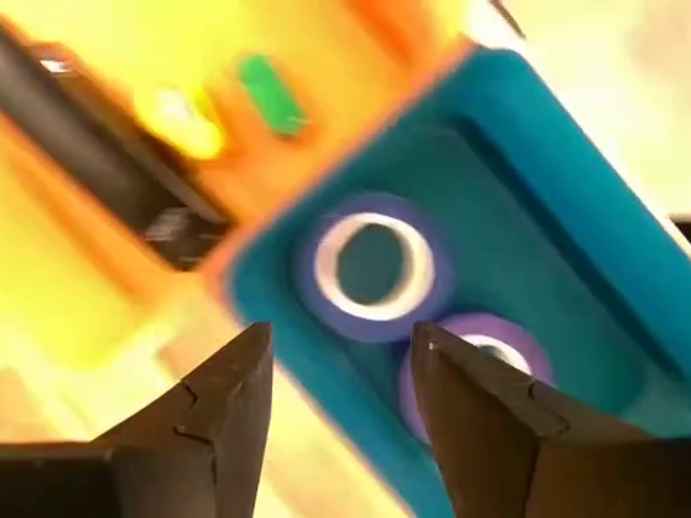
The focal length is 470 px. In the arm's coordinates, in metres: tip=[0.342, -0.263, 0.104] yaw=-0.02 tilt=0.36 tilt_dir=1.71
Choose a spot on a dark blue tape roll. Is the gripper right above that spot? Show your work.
Dark blue tape roll: pixel (373, 331)
Spot straight below the gripper: (338, 301)
Error right in the image ~ 0.016 m
Error up in the image ~ -0.014 m
Image right, in the arm's axes = (cos(yaw), sin(yaw)) = (cos(-0.02), sin(-0.02)) = (1.000, -0.020)
Image up, in the arm's axes = (-sin(yaw), cos(yaw)) = (0.020, 1.000)
Move = error right * image right + error up * image up = 0.016 * (1.000, -0.020) + (-0.014) * (0.020, 1.000) = (0.016, -0.014) m
Target = tip + move = (0.342, -0.263) + (0.016, -0.014) = (0.358, -0.277) m
Distance to move = sqrt(0.016**2 + (-0.014)**2) = 0.021 m
Lined up (within 0.02 m)? 0.021 >= 0.02, so no
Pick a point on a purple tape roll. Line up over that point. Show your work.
Purple tape roll: pixel (482, 328)
Spot straight below the gripper: (338, 301)
Error right in the image ~ 0.062 m
Error up in the image ~ -0.011 m
Image right, in the arm's axes = (cos(yaw), sin(yaw)) = (cos(-0.02), sin(-0.02)) = (1.000, -0.020)
Image up, in the arm's axes = (-sin(yaw), cos(yaw)) = (0.020, 1.000)
Move = error right * image right + error up * image up = 0.062 * (1.000, -0.020) + (-0.011) * (0.020, 1.000) = (0.062, -0.012) m
Target = tip + move = (0.342, -0.263) + (0.062, -0.012) = (0.404, -0.275) m
Distance to move = sqrt(0.062**2 + (-0.012)**2) = 0.063 m
Lined up to begin with (within 0.02 m)? 0.063 >= 0.02, so no
